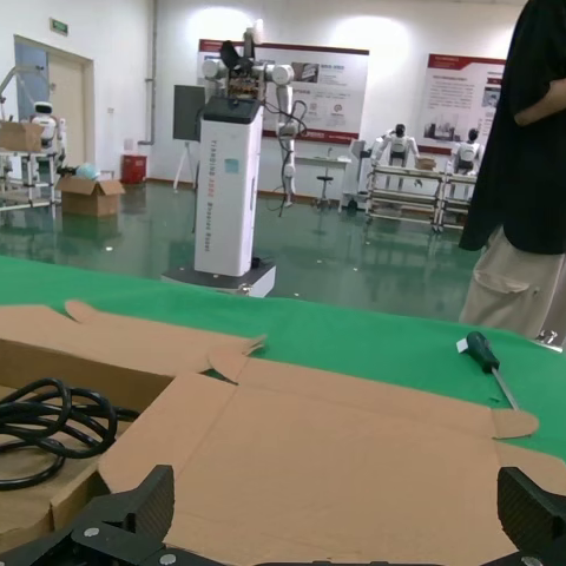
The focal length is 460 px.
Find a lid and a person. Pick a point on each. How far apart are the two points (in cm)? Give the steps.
Lid: pixel (334, 461), depth ≈ 35.5 cm
Person: pixel (558, 177), depth ≈ 117.1 cm
Gap in the image plane ≈ 75.5 cm
Depth gap = 117.1 - 35.5 = 81.6 cm
Distance = √(gap in the image plane² + depth gap²) = √(75.5² + 81.6²) = 111.2 cm
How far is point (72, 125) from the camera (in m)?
5.809
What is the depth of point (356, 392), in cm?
45.1
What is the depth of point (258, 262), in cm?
290.1
